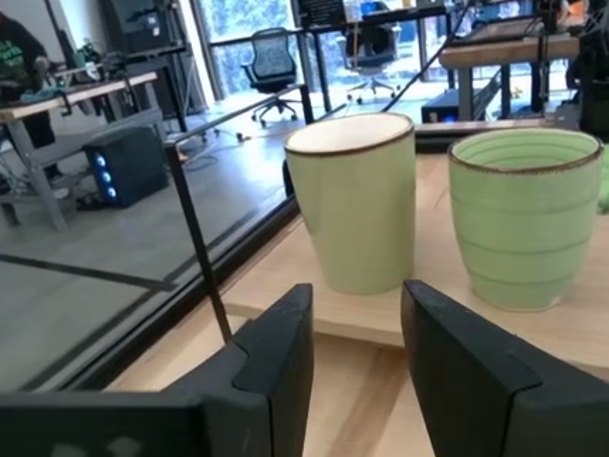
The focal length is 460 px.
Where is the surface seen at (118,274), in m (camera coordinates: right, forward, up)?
(-0.999, 2.486, -0.248)

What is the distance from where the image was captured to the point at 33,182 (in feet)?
10.075

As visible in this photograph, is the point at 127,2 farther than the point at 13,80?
Yes

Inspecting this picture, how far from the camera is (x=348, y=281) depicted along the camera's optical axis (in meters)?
0.347

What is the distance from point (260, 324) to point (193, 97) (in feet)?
17.462

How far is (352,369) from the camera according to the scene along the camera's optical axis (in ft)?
1.111

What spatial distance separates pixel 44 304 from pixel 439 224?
2419 millimetres

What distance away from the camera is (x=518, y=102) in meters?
3.122

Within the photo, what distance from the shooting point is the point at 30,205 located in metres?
3.723

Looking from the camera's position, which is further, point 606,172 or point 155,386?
point 606,172

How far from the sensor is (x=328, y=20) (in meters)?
3.743

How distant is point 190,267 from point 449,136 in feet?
6.102

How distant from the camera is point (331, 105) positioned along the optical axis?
468.6 cm

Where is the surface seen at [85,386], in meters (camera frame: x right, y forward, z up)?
(-0.171, 0.362, -0.124)

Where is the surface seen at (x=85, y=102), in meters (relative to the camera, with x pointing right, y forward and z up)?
(-1.658, 3.485, 0.954)

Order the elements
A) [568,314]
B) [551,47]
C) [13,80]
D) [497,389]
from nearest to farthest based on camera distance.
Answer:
[497,389], [568,314], [551,47], [13,80]

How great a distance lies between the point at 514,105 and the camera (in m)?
3.053

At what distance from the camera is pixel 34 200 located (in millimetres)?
3343

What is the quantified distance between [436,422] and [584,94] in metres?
0.708

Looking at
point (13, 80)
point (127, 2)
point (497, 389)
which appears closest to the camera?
point (497, 389)

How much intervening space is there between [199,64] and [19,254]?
120.62 inches

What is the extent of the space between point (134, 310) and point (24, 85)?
2.110m
